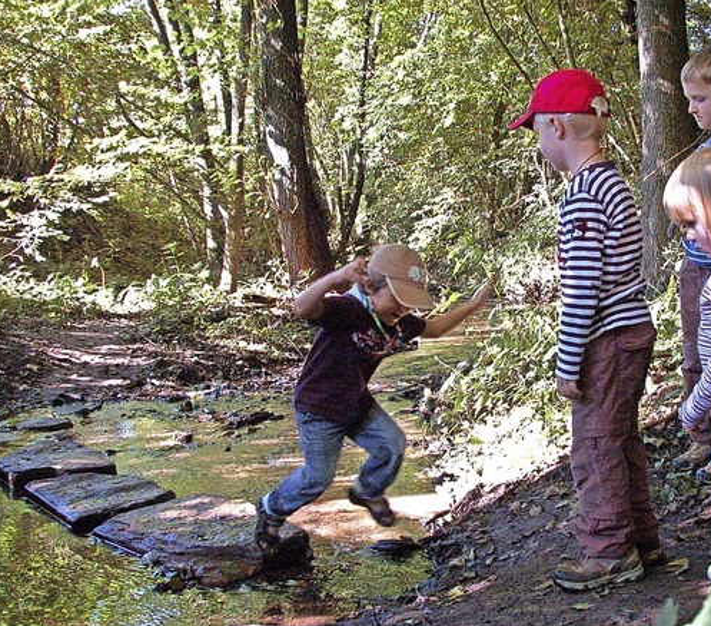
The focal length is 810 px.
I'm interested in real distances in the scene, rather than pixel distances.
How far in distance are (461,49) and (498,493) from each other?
10743mm

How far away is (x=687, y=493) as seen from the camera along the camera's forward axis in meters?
3.98

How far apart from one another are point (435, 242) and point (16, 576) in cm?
1020

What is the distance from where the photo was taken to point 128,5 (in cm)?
1378

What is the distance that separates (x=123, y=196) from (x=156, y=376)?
22.6 ft

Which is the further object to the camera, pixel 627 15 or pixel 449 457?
pixel 627 15

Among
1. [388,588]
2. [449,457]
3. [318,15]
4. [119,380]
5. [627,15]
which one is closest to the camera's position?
[388,588]

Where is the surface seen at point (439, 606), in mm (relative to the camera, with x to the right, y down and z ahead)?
(341, 1183, 3246)

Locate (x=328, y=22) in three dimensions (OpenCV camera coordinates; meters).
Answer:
(-0.61, -6.51, 18.18)

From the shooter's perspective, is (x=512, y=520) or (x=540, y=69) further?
(x=540, y=69)

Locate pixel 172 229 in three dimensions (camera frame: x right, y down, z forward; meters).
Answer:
(-4.43, -2.01, 19.59)

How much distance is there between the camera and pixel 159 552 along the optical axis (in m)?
4.18

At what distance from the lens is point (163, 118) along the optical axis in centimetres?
1215

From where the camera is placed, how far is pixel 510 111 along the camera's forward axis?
13.8 meters

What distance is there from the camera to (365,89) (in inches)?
674

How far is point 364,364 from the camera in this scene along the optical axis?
3.85m

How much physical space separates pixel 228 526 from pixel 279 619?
3.16 ft

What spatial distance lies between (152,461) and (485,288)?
348 cm

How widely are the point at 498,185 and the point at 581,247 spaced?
1241 cm

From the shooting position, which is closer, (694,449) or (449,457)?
(694,449)

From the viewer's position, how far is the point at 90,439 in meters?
6.91

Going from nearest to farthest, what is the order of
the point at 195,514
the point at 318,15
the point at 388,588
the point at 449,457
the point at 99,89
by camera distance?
the point at 388,588
the point at 195,514
the point at 449,457
the point at 99,89
the point at 318,15

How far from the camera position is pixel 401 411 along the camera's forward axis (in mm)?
7333
